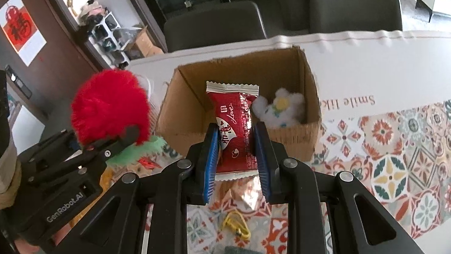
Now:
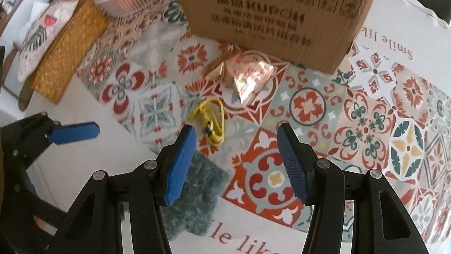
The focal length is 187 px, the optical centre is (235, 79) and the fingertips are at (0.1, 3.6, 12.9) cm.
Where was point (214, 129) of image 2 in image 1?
[242, 231]
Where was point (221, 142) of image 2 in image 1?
[249, 236]
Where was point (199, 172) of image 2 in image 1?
out of view
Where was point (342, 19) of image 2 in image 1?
[301, 143]
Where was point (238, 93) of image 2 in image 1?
[248, 205]
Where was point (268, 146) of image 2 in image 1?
[281, 227]
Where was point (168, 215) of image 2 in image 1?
out of view
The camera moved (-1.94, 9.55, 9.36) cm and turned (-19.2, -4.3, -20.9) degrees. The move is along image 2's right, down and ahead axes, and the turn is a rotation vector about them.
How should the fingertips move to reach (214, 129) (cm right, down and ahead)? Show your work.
Match in image 1: (242, 231)
Lens distortion: too large to triangulate
Depth ≈ 21.9 cm
Right of the camera = (x - centre x) × depth / focal length = (214 - 235) × 21.9 / 187 = -2.5 cm
Down from the camera = (y - centre y) × depth / focal length = (129 - 79) × 21.9 / 187 = 5.9 cm
From the fingertips = (right, down, depth) - fingertips = (-2.5, 5.9, 21.9) - (0.1, 3.6, 12.9) = (-2.6, 2.3, 9.0) cm
Between the fingers? no
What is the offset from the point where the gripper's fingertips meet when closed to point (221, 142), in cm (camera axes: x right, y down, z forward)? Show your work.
Match in image 1: (249, 236)
Lens distortion: too large to triangulate
Depth ≈ 21.5 cm
Right of the camera ≈ -1.8 cm
Down from the camera ≈ 7.4 cm
From the fingertips = (right, down, depth) - fingertips = (-1.8, 7.4, 21.5) - (0.1, 3.6, 12.9) = (-1.9, 3.8, 8.6) cm
Between the fingers? no
